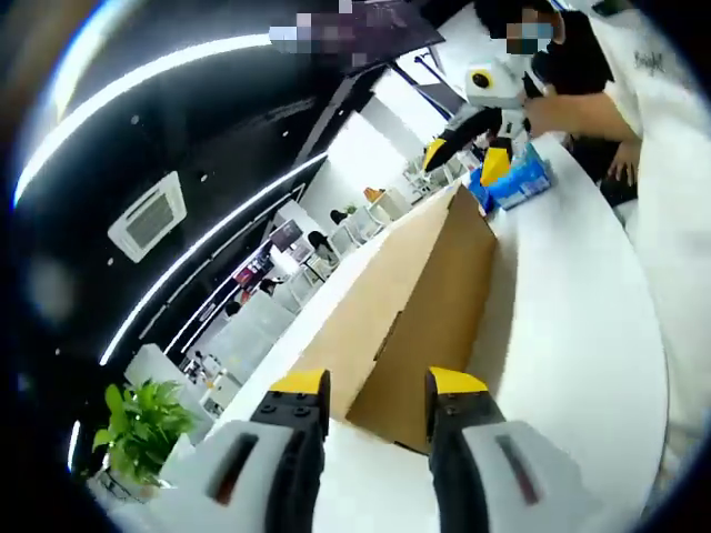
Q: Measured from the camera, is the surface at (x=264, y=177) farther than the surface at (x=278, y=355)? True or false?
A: true
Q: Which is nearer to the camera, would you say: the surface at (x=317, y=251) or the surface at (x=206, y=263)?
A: the surface at (x=317, y=251)
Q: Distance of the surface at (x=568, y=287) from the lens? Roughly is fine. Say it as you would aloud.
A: fifteen centimetres
